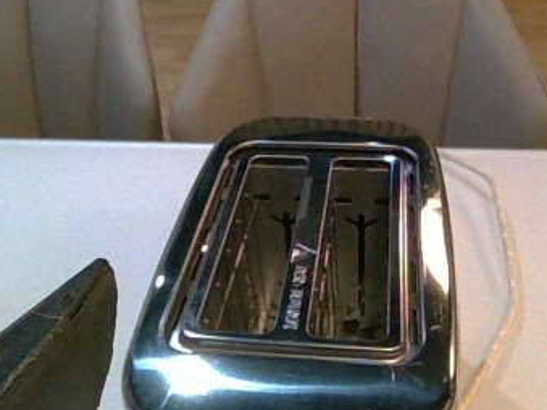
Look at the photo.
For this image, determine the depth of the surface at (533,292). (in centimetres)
56.0 cm

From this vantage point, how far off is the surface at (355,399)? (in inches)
10.8 in

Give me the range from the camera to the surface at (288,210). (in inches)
17.0 in

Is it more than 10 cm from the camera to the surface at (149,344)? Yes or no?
yes

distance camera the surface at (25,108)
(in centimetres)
101.1 cm

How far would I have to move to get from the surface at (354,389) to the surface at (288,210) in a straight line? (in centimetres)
17.3 cm

